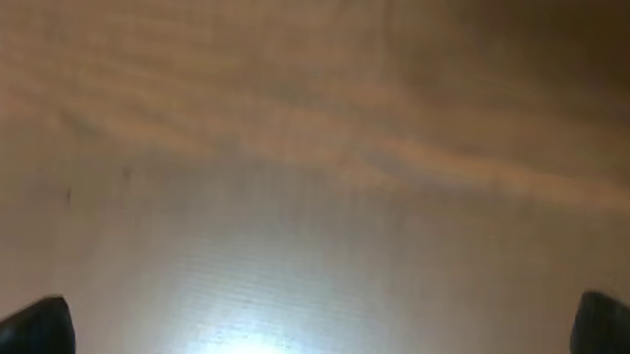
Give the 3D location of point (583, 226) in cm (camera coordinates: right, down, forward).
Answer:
(13.1, 2.4, 24.8)

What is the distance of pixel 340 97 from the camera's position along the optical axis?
0.27m

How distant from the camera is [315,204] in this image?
0.27 meters

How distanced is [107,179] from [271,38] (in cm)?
12.2

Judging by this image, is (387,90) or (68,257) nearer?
(387,90)

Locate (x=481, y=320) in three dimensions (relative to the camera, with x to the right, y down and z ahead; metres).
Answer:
(0.083, 0.071, 0.255)

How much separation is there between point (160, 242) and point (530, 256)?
0.636 feet

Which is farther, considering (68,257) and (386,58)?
(68,257)

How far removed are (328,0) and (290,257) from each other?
13.9 cm

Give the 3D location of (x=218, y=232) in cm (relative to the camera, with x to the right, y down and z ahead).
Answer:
(-5.2, 3.0, 27.7)

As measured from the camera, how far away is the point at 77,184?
29.1 centimetres

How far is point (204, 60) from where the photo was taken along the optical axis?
280 millimetres

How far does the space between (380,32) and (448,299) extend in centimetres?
14.2

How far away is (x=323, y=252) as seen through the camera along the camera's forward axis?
26.8 centimetres

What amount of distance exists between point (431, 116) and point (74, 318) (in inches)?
8.93

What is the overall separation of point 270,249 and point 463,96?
0.421ft

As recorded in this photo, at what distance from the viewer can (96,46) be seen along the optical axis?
29.1cm

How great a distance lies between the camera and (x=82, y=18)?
11.52 inches

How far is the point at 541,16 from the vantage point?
0.825ft

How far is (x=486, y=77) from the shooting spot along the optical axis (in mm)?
256
